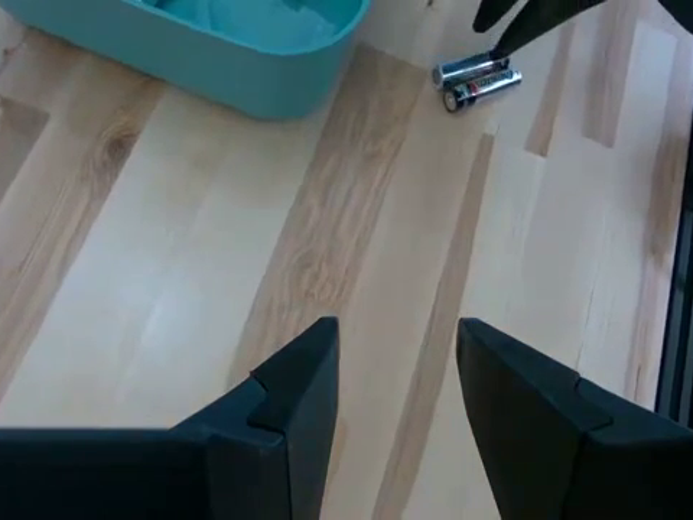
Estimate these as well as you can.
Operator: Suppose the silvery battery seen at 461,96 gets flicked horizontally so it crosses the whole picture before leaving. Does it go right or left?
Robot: left
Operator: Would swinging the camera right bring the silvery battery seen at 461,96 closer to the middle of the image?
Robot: yes
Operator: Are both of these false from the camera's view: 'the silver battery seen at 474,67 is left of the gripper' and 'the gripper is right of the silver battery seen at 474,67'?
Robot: yes
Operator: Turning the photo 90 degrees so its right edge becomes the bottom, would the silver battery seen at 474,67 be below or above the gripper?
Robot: below
